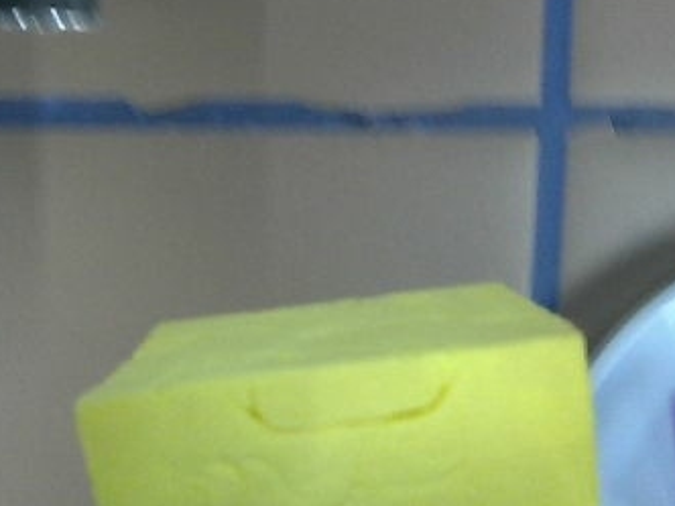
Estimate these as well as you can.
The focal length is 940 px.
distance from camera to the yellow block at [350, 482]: 4.7 in
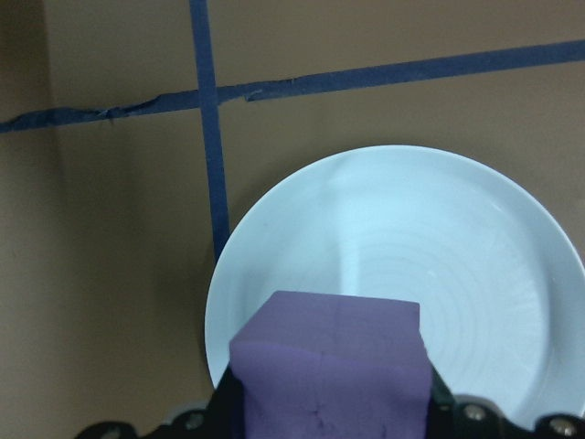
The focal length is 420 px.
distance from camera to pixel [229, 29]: 9.2 in
